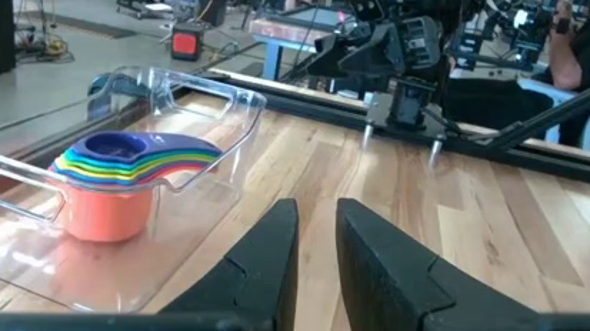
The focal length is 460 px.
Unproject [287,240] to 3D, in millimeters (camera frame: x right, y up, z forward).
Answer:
(-1, -13, 82)

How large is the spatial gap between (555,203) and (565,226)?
6.8 cm

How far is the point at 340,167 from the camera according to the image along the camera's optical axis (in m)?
0.609

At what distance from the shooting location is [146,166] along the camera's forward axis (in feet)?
1.186

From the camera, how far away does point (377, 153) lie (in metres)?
0.682

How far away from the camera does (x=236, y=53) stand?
3.888m

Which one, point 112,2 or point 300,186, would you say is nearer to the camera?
point 300,186

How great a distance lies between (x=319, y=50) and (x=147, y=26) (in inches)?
167.40

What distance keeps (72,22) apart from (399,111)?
178.72 inches

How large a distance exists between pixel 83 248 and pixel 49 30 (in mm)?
4348

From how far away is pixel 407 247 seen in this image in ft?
0.263

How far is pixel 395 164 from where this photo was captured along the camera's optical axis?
65.1 cm

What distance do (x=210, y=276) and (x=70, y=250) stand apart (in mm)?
346

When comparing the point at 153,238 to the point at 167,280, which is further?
the point at 153,238

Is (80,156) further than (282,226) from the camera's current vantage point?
Yes

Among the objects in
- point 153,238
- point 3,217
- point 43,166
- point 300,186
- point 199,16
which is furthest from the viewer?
point 199,16

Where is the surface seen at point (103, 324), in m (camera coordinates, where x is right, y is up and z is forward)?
(-0.014, -0.012, 0.035)

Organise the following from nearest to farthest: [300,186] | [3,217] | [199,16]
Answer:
[3,217] < [300,186] < [199,16]

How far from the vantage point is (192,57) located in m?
3.776

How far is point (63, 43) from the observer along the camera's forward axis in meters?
3.910

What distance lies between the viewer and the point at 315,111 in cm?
78.5

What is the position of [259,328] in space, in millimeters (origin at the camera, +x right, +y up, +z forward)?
(-3, -16, 45)

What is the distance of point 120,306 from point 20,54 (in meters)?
4.075
